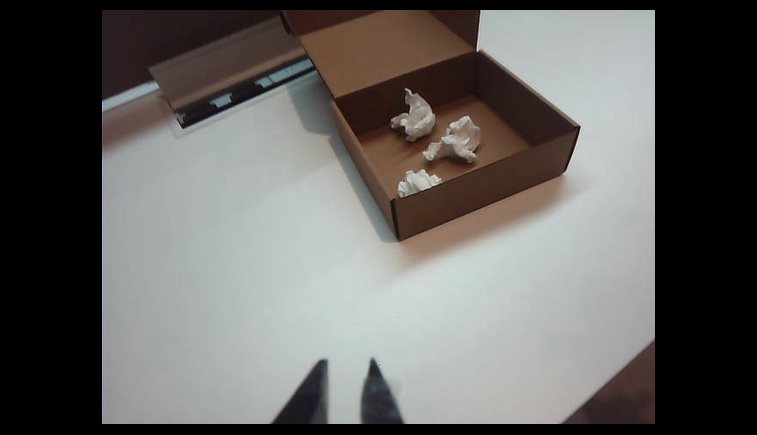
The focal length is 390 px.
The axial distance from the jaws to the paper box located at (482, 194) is 30 centimetres.
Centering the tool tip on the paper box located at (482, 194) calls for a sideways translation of 10 centimetres right.
